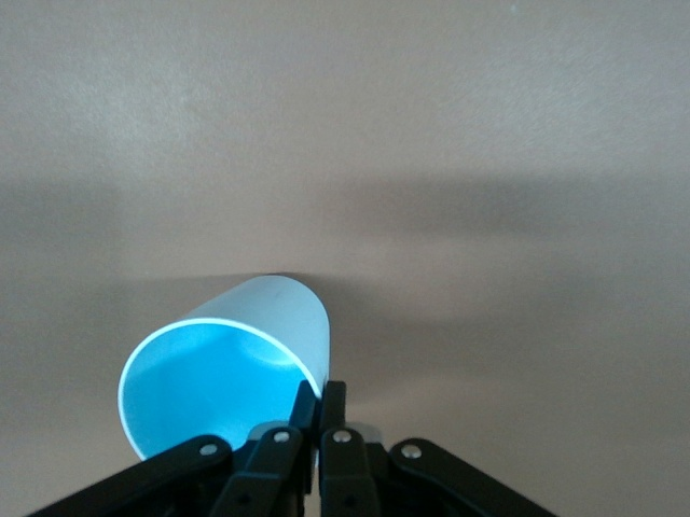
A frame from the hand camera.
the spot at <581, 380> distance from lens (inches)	10
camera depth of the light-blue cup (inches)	9
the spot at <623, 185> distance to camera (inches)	9
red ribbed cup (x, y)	red ribbed cup not found
